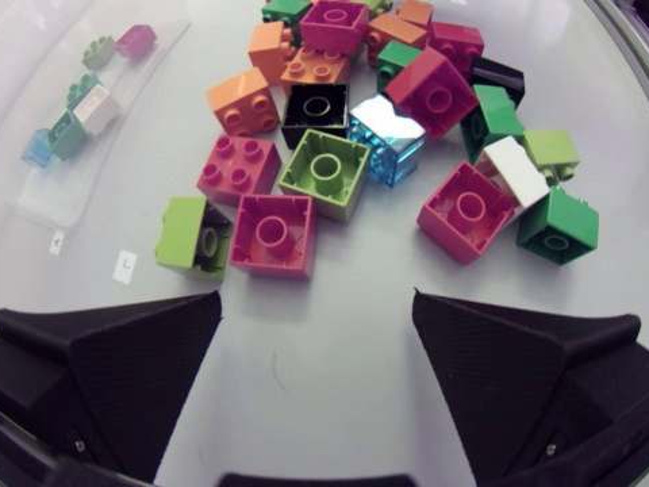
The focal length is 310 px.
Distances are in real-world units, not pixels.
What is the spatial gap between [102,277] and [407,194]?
0.599 feet

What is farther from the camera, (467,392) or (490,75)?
(490,75)

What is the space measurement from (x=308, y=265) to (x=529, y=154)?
0.113m

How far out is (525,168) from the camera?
0.110m

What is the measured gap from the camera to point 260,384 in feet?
0.416

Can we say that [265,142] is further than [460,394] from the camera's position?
Yes

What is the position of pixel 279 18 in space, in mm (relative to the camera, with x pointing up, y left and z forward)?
(152, 30, 165)

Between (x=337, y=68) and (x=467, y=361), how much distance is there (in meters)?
0.155

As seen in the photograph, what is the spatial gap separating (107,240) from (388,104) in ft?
0.589

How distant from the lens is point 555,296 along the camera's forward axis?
12.1cm

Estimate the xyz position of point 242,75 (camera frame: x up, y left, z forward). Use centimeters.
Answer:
(8.9, 4.4, 14.2)

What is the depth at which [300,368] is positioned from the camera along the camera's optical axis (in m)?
0.127

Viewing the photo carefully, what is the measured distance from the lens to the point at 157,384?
2.50 inches

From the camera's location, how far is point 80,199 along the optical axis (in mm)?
163

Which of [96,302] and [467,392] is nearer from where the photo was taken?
[467,392]

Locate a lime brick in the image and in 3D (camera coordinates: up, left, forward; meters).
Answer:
(195, 236), at (0.002, 0.052, 0.116)

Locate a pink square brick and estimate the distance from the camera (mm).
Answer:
[272, 234], 131 mm

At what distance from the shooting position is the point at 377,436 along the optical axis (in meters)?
0.115

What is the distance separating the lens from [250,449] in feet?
0.385
